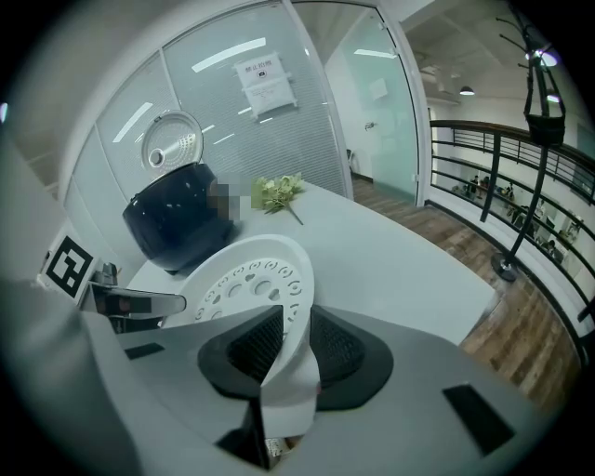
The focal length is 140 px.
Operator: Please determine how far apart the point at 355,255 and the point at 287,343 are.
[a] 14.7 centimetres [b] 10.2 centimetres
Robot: a
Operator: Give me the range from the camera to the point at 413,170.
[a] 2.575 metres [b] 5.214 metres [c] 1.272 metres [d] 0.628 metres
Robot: c
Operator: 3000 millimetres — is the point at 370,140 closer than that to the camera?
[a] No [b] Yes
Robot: b
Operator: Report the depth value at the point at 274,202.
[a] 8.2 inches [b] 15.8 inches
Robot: b
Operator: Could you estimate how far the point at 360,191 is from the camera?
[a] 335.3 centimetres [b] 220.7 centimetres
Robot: b
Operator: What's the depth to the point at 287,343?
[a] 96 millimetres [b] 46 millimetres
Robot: a
